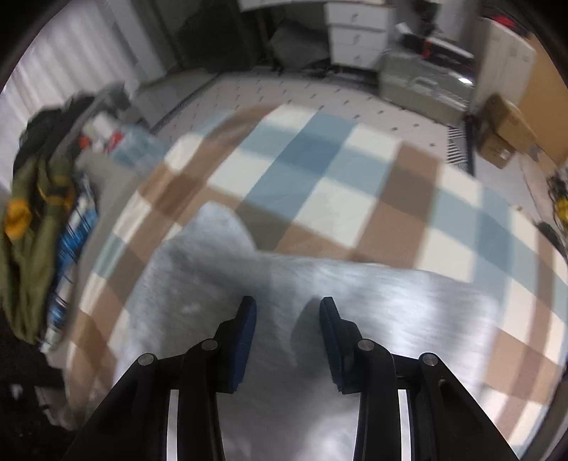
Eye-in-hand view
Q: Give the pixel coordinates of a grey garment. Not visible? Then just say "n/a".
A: x=390, y=305
